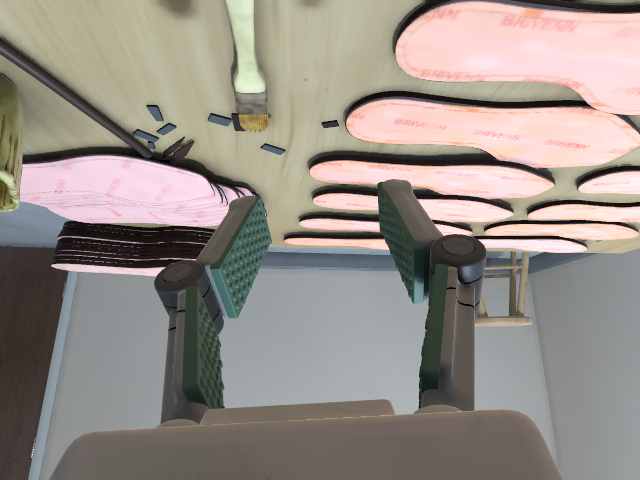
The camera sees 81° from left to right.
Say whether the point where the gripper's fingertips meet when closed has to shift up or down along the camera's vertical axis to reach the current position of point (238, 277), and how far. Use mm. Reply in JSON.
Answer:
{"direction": "down", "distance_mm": 20}

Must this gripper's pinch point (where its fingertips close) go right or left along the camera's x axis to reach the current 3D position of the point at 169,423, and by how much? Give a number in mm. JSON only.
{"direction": "left", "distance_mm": 31}

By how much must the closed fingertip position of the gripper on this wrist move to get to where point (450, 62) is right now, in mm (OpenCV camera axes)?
(77, -98, 64)

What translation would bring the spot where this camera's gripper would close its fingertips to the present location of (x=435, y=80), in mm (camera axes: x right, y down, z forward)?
(72, -94, 78)

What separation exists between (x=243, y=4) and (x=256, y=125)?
0.105 m

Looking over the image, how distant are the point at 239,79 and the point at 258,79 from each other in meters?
0.012

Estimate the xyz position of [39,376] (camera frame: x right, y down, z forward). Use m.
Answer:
(-1.486, 0.723, 1.984)

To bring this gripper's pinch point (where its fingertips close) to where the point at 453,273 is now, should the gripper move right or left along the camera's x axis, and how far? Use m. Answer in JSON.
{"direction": "right", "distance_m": 0.036}

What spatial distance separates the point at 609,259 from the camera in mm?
1828

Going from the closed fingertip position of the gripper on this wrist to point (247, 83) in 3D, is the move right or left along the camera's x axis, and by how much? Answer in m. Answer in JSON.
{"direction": "left", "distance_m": 0.046}

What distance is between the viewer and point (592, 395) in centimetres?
190.3

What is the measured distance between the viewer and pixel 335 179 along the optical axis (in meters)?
0.373

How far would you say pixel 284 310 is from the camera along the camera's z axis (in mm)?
2205

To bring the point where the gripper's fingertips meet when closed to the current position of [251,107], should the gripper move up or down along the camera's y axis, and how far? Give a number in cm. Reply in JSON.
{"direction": "up", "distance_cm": 8.4}

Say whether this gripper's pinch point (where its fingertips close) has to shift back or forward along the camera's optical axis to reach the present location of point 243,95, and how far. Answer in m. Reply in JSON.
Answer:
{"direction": "forward", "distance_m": 0.086}

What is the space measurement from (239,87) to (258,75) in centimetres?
1.6

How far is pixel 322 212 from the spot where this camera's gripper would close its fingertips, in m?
0.326

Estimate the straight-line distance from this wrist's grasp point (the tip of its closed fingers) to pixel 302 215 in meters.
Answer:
0.338

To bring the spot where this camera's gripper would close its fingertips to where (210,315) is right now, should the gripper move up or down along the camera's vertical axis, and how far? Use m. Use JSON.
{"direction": "down", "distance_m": 0.032}

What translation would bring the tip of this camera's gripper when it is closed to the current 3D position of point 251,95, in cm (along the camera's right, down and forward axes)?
(-4.5, -8.8, 8.7)
